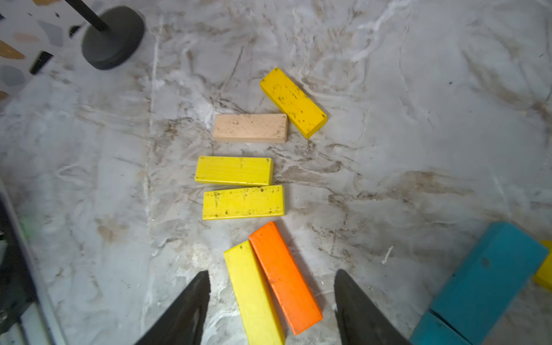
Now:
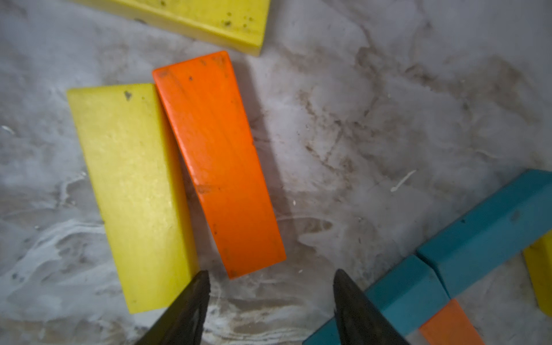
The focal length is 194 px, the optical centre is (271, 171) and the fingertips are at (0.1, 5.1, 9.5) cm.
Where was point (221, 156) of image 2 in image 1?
[277, 263]
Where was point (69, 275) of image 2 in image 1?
[220, 343]
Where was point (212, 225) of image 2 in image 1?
[280, 300]
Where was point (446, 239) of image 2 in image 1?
[444, 292]
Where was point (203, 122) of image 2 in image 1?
[267, 250]
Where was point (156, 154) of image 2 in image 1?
[253, 268]
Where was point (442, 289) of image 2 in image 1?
[456, 334]
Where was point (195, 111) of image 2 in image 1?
[264, 247]
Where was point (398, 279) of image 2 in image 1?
[419, 333]
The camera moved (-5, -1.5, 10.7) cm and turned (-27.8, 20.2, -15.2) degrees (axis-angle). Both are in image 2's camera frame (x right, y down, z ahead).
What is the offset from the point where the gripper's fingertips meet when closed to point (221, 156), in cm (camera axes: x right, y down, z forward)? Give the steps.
In image 1: (277, 263)
Lens distortion: small, but non-square pixels can throw off triangulation
Depth by eye ≈ 8.1 cm
Right of the camera = (x − centre x) × depth ÷ focal length = (221 − 271) × 8.1 ÷ 194 = -2.1 cm
Down from the camera = (y − centre y) × depth ÷ focal length = (156 − 171) × 8.1 ÷ 194 = -0.6 cm
From the fingertips = (right, down, depth) − fingertips = (-2.1, -0.6, 8.1) − (0.1, 5.1, 9.5) = (-2.2, -5.7, -1.4) cm
Between the fingers? no
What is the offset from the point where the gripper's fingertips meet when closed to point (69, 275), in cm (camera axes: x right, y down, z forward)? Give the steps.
In image 1: (220, 343)
Lens distortion: small, but non-square pixels can throw off triangulation
Depth by eye ≈ 9.4 cm
Right of the camera ≈ -9.8 cm
Down from the camera ≈ 4.7 cm
From the fingertips = (right, down, depth) − fingertips = (-9.8, 4.7, 9.4) − (0.1, 5.1, 9.5) = (-9.9, -0.4, -0.1) cm
Between the fingers? no
